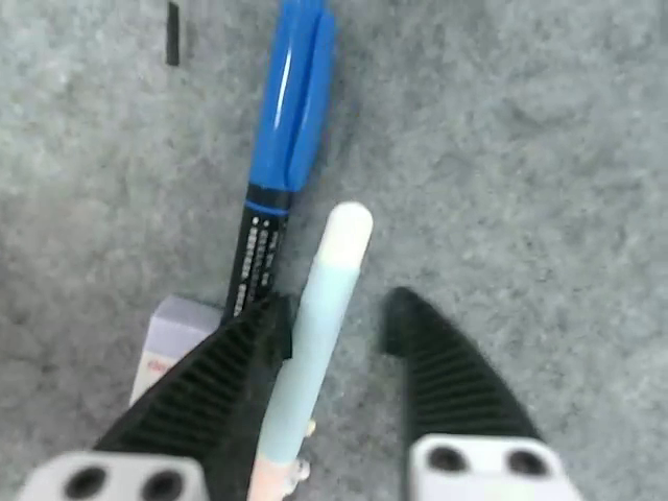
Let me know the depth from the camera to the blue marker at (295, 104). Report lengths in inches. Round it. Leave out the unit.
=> 4
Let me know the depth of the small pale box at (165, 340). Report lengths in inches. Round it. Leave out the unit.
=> 4
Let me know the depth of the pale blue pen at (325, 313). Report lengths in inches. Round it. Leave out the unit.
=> 5
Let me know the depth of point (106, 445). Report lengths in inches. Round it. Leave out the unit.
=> 3
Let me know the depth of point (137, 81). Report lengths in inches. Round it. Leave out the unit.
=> 4
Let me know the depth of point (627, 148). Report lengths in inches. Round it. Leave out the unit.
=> 4
